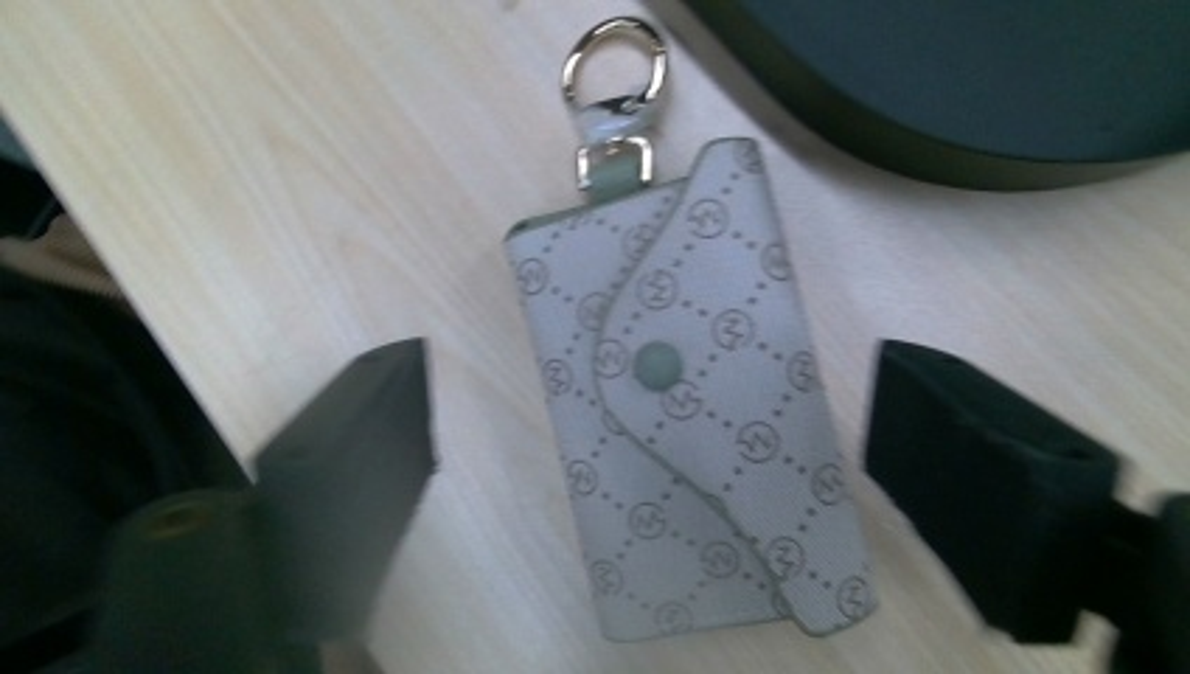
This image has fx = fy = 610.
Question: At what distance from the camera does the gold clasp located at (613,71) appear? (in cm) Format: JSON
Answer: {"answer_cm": 16}

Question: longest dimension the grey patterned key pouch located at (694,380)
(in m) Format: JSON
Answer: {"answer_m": 0.10}

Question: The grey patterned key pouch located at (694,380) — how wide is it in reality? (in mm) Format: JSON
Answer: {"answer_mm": 60}

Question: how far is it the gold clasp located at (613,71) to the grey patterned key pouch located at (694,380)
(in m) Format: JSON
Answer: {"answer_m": 0.08}

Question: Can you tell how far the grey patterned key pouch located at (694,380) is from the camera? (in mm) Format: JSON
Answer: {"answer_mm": 130}

